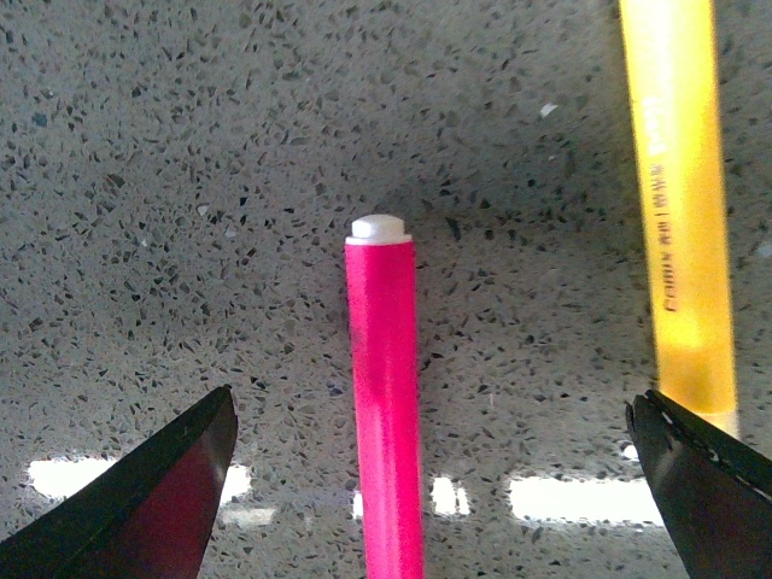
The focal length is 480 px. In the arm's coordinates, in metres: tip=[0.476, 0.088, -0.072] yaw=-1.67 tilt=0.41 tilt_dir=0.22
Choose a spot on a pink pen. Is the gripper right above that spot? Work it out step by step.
Pink pen: at (379, 247)
Where the gripper would land: (428, 372)
Error right in the image ≈ -0.012 m
Error up in the image ≈ 0.031 m
Image right, in the arm's axes = (cos(yaw), sin(yaw)) = (cos(-1.67), sin(-1.67)) = (-0.099, -0.995)
Image up, in the arm's axes = (-sin(yaw), cos(yaw)) = (0.995, -0.099)
Move = error right × image right + error up × image up = -0.012 × (-0.099, -0.995) + 0.031 × (0.995, -0.099) = (0.032, 0.009) m
Goal = tip + move = (0.476, 0.088) + (0.032, 0.009) = (0.508, 0.097) m
Length of the move = √(0.032² + 0.009²) = 0.033 m
Lined up (within 0.02 m)? 0.033 ≥ 0.02, so no
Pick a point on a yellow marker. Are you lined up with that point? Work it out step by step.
Yellow marker: at (668, 33)
Where the gripper would land: (428, 372)
Error right in the image ≈ 0.043 m
Error up in the image ≈ 0.073 m
Image right, in the arm's axes = (cos(yaw), sin(yaw)) = (cos(-1.67), sin(-1.67)) = (-0.099, -0.995)
Image up, in the arm's axes = (-sin(yaw), cos(yaw)) = (0.995, -0.099)
Move = error right × image right + error up × image up = 0.043 × (-0.099, -0.995) + 0.073 × (0.995, -0.099) = (0.068, -0.050) m
Goal = tip + move = (0.476, 0.088) + (0.068, -0.050) = (0.544, 0.038) m
Length of the move = √(0.068² + (-0.050)²) = 0.084 m
Lined up (within 0.02 m)? 0.084 ≥ 0.02, so no
